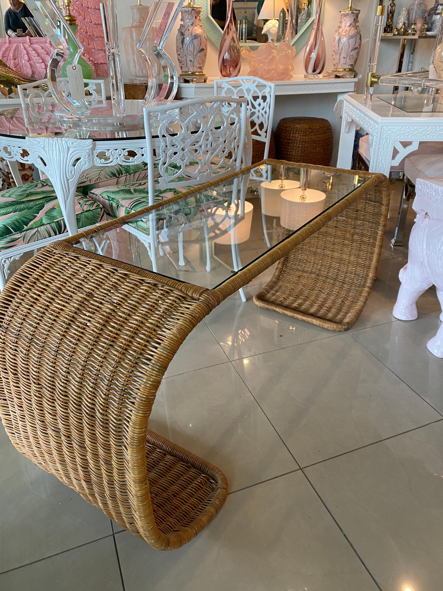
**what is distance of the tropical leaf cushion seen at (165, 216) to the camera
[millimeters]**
1558 mm

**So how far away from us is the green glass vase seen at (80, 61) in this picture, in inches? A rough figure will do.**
108 in

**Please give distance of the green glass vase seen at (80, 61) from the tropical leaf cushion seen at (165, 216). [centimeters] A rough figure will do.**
157 cm

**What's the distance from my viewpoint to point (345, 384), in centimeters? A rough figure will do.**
170 cm

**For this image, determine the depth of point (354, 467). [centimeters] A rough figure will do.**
146 cm

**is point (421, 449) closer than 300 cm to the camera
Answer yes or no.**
Yes

